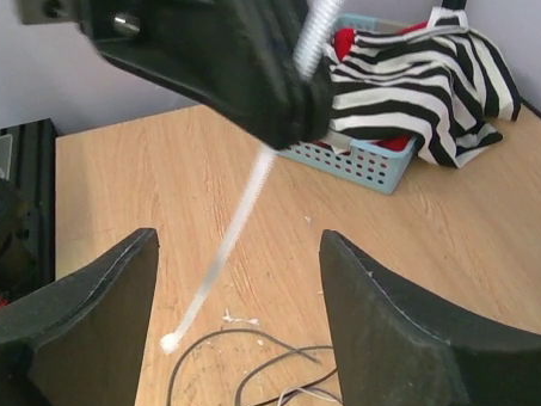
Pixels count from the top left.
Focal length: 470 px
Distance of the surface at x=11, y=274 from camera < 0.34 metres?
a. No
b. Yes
a
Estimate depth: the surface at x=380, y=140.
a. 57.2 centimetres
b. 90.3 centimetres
a
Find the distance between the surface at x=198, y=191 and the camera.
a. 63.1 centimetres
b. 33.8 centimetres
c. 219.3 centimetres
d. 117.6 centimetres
a
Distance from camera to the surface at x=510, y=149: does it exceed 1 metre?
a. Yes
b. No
b
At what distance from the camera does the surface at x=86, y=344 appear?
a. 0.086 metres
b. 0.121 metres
a
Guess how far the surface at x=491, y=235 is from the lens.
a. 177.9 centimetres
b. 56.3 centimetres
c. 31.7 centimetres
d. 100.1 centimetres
b
